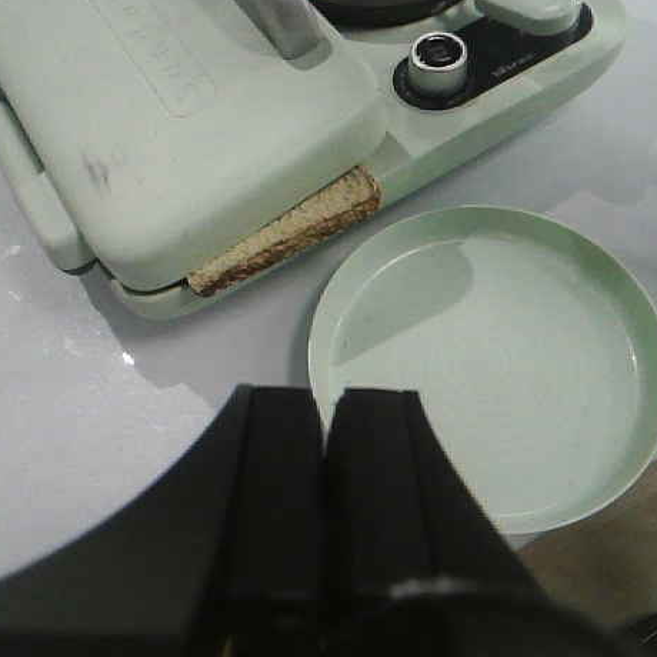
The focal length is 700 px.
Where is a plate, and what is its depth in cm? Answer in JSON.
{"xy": [492, 310], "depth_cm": 39.3}
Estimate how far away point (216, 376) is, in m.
0.39
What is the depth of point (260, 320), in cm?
40.9
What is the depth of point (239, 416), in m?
0.10
